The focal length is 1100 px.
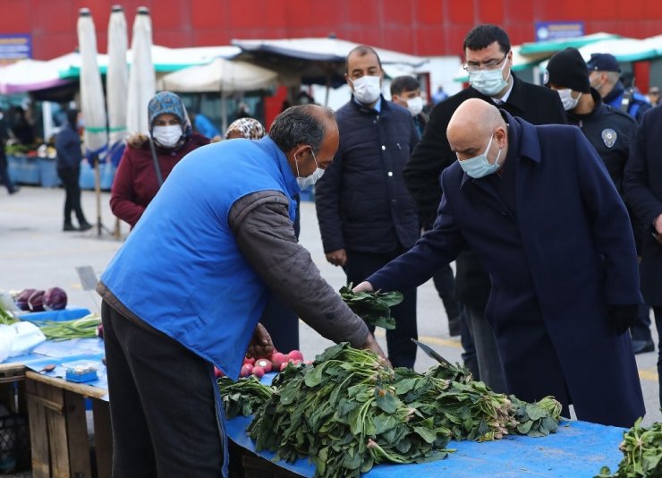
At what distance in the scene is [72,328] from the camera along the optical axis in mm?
6531

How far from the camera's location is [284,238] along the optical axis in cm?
369

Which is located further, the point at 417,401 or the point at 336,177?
the point at 336,177

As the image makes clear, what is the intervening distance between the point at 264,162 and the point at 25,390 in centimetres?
306

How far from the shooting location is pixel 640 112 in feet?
31.7

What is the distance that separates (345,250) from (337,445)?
11.2 ft

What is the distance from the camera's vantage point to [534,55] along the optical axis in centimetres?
2403

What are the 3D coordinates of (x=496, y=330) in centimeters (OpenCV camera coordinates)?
(69, 38, 460)

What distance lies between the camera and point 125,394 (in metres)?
4.04

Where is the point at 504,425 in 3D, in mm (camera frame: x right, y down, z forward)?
(591, 637, 3758)

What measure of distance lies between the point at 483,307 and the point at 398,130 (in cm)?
181

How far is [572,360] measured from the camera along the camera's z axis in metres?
4.37

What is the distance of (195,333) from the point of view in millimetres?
3727

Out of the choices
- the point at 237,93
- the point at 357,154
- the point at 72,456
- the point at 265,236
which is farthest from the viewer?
the point at 237,93

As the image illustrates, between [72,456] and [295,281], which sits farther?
[72,456]

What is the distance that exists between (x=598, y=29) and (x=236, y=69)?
70.5 feet

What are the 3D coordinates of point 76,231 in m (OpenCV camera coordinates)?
(-4.27, -0.13, 18.48)

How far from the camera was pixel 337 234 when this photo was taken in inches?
265

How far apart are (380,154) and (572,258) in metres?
2.58

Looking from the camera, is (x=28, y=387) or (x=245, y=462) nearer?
(x=245, y=462)

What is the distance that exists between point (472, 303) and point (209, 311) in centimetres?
206

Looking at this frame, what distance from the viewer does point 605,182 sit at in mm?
4328

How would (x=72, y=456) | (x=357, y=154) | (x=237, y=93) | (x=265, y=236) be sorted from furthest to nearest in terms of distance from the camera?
(x=237, y=93), (x=357, y=154), (x=72, y=456), (x=265, y=236)
